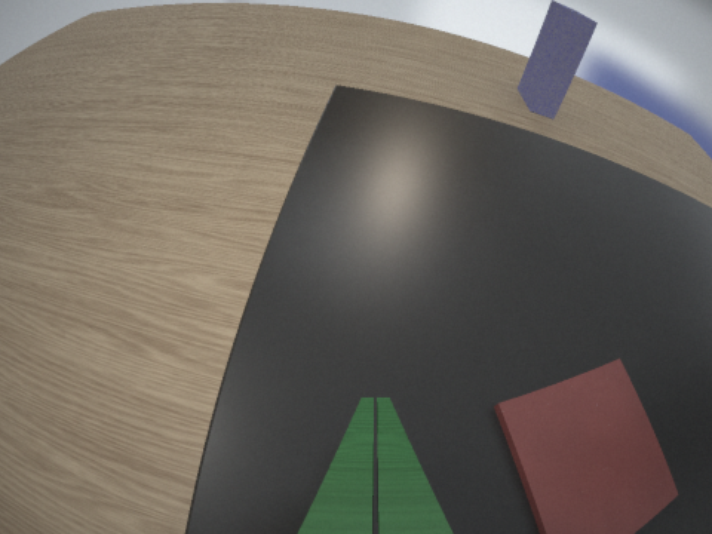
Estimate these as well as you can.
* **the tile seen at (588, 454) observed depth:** 6.3 in
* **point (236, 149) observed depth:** 62.2 in
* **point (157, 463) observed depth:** 29.7 in
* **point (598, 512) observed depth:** 5.4 in
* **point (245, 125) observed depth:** 67.6 in
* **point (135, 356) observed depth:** 36.3 in
